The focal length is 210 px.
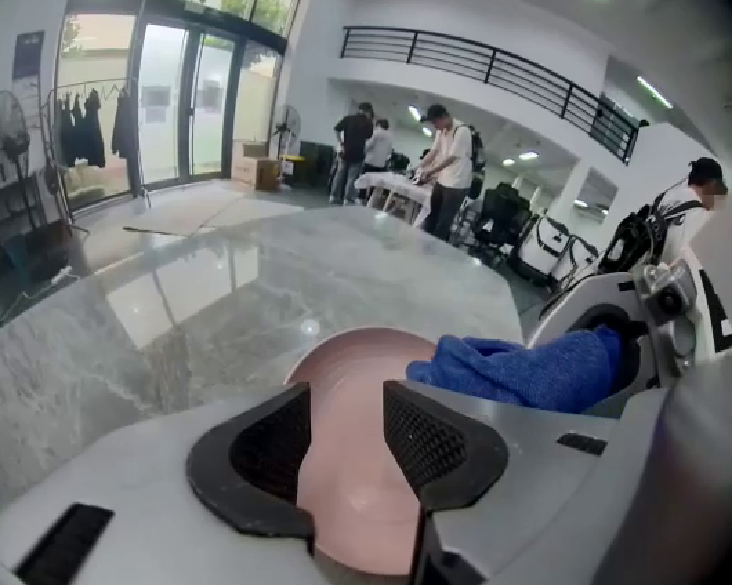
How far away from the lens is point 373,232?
1.948ft

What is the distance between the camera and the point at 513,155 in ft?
14.781

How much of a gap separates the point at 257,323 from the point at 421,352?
213 mm

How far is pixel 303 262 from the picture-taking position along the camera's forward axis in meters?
0.377

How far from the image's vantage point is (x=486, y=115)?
2.849 meters

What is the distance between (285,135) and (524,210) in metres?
4.279

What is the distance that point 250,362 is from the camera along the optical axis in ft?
0.673

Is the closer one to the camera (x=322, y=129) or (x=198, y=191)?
(x=198, y=191)

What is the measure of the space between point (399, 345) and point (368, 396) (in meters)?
0.078

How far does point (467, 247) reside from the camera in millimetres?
3147

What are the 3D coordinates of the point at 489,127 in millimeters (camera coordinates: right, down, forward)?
(2725, -3441, 3404)

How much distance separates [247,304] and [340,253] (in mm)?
236

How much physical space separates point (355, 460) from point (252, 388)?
0.396ft

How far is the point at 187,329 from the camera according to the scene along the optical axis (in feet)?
0.656

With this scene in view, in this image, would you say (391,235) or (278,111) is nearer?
(391,235)

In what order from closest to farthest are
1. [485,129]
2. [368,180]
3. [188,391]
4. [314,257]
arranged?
[188,391] < [314,257] < [368,180] < [485,129]

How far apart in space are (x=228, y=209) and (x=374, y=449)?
8.868 ft

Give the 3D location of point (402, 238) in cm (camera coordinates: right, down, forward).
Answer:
(11.4, -16.6, 62.6)

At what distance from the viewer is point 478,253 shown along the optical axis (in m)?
3.057

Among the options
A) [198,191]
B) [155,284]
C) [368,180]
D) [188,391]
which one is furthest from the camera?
[198,191]

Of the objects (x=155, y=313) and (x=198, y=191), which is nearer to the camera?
(x=155, y=313)

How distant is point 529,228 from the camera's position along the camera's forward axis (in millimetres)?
2998

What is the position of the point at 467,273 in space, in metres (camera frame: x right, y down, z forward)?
(0.285, -0.050, 0.562)
